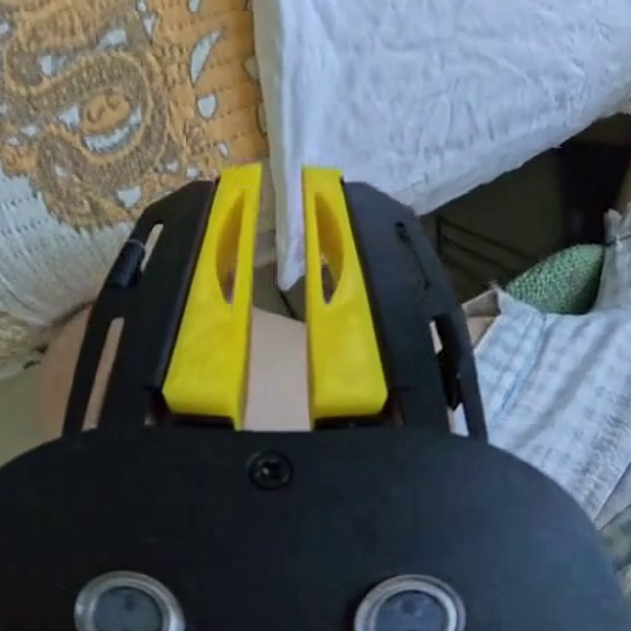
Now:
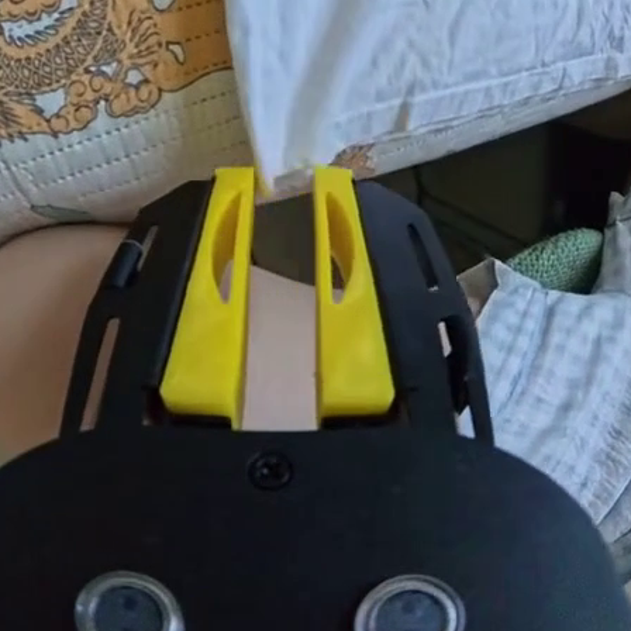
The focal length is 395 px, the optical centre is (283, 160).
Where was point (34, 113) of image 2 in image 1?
[117, 206]
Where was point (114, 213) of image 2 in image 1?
hidden
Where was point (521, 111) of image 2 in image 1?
[522, 147]
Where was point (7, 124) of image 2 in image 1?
[97, 216]
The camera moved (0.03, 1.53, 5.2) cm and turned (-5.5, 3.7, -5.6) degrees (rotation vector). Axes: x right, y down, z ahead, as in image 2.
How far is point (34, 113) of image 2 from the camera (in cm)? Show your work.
Match in image 1: (117, 206)
Lens distortion: too large to triangulate
Depth by eye: about 14.6 cm
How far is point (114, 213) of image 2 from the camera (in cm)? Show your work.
Match in image 1: hidden, so can't triangulate
Depth by eye: about 18.8 cm
